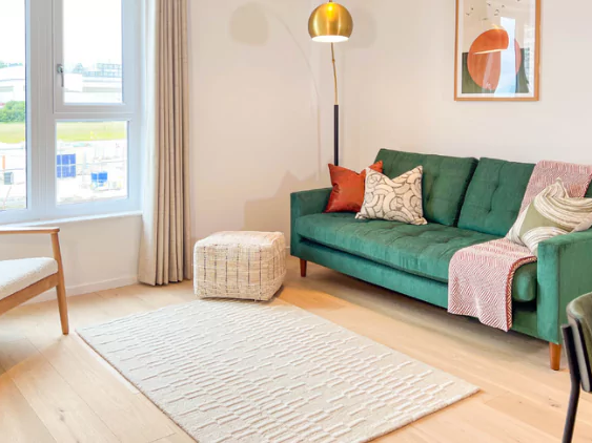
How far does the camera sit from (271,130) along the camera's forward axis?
5.22 m

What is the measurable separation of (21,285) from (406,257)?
198 cm

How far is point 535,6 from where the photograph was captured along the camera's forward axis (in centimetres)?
415

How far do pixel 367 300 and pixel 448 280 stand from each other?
84cm

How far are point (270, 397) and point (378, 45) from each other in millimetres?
3134

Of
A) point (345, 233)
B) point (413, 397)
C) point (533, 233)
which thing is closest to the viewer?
point (413, 397)

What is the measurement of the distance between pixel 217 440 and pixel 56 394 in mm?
810

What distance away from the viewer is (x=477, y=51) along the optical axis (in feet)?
14.7

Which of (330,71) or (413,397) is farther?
(330,71)

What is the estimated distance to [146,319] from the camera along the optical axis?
153 inches

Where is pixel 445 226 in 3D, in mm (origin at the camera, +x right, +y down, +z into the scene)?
(920, 29, 4335)

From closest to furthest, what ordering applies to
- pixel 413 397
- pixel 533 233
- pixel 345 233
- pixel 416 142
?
pixel 413 397, pixel 533 233, pixel 345 233, pixel 416 142

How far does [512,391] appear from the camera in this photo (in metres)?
3.00

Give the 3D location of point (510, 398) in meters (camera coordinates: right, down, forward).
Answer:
(0.89, 0.74, 2.93)

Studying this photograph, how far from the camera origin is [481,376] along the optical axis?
316cm

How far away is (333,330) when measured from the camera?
3.74 m

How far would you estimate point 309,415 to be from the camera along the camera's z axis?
9.02 ft

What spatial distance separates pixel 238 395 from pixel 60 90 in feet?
7.66

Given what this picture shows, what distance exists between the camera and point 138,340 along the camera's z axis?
3.54 meters

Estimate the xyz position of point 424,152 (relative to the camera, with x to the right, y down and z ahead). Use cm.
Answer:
(90, -48, 494)

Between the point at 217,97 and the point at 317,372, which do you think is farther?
the point at 217,97

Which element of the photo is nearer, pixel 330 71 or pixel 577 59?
pixel 577 59

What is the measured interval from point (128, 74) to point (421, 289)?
233cm
